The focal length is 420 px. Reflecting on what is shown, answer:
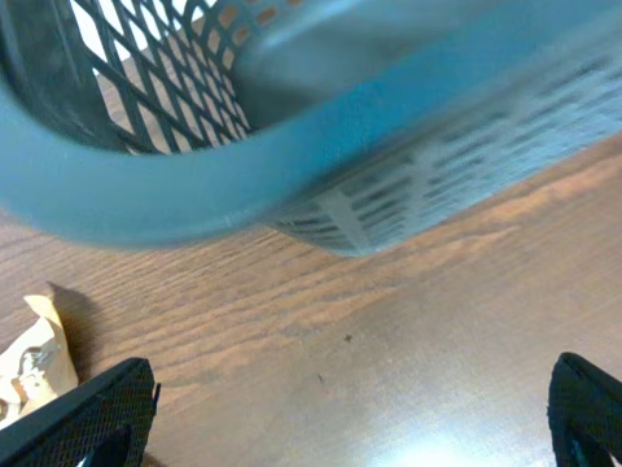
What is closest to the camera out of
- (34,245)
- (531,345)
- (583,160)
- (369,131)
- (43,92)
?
(369,131)

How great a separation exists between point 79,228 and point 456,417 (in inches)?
11.80

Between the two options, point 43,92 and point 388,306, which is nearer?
point 43,92

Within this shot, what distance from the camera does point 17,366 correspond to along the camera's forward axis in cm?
34.7

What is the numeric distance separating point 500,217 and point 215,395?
27.3 cm

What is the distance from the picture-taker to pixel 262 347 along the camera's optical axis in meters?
0.347

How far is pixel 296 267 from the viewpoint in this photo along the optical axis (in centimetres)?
35.9

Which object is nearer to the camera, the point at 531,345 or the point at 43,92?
the point at 43,92

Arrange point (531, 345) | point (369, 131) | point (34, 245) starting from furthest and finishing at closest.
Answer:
point (34, 245)
point (531, 345)
point (369, 131)

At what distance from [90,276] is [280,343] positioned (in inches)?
7.66

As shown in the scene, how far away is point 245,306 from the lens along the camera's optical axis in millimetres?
359

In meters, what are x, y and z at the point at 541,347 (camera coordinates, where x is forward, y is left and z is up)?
(0.305, -0.171, -0.084)

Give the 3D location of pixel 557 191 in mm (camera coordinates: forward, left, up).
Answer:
(331, -199, 34)

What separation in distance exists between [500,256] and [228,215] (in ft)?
0.980

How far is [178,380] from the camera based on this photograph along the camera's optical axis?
1.163 feet

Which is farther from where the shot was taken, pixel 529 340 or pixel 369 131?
pixel 529 340

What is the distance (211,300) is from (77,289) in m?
0.135

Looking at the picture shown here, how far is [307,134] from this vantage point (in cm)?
8.0

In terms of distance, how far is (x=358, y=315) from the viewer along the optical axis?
1.109 ft

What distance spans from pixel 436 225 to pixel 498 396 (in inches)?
5.39

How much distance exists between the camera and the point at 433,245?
34.0cm

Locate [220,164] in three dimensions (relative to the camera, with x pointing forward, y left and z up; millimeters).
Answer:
(83, 18, 14)

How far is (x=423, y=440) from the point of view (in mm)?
305
